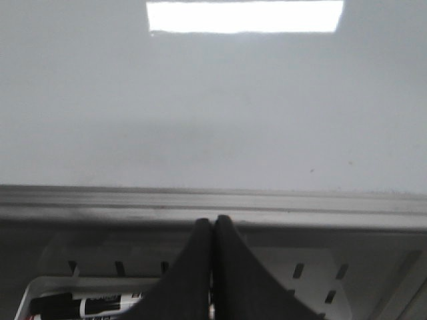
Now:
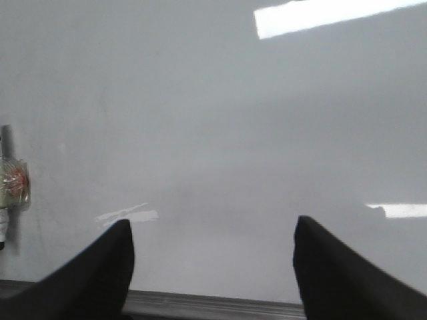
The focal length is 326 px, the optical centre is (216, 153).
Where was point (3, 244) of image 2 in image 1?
out of view
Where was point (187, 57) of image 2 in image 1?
out of view
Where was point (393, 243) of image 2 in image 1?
[238, 114]
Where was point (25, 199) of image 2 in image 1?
out of view
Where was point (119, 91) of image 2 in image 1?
out of view
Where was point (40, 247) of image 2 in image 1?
out of view
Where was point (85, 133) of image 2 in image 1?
out of view
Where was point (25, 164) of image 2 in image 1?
out of view
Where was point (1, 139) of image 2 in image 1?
out of view
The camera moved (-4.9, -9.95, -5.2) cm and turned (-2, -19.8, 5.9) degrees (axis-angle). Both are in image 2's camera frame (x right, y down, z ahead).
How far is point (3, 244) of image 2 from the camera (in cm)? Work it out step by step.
Same point in image 1: out of view, so can't triangulate
Estimated depth ≈ 35.6 cm
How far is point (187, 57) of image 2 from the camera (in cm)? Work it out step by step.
Same point in image 1: out of view, so can't triangulate
Estimated depth ≈ 29.2 cm
